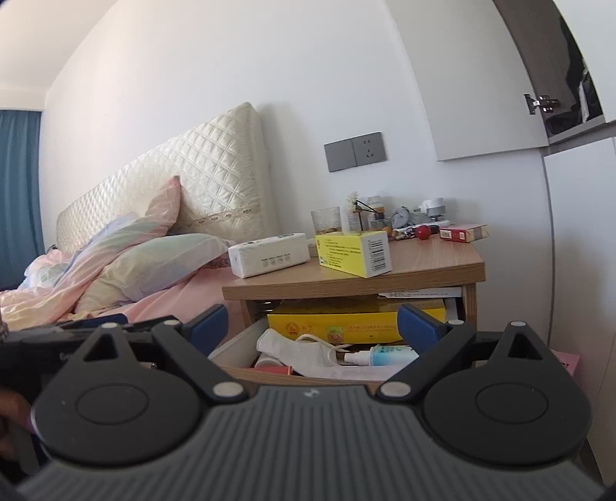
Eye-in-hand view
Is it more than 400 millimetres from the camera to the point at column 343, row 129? yes
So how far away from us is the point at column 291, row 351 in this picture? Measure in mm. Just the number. 391
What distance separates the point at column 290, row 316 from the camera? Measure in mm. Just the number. 429
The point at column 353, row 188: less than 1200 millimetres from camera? yes
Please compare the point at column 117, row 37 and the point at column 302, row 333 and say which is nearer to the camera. point at column 302, row 333
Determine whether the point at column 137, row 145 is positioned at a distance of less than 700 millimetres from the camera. no
